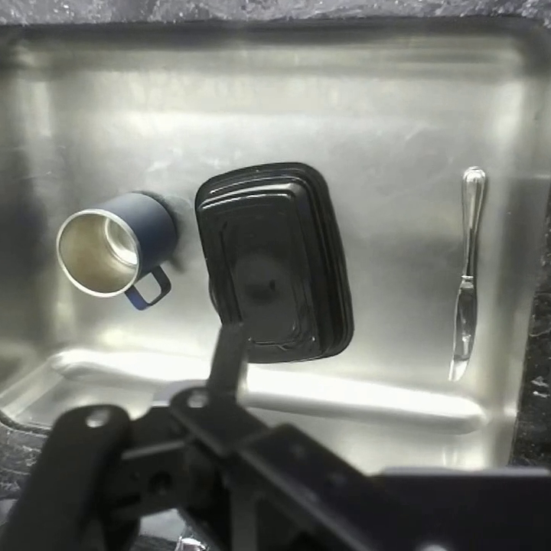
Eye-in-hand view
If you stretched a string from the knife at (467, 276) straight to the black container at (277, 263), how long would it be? 0.196 m.
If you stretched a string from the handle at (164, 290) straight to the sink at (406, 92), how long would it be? 0.327 m.
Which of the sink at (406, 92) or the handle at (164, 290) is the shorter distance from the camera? The sink.
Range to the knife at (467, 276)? 0.576 m.
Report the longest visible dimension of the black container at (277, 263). 0.215 m.
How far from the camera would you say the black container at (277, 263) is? 0.578 m.
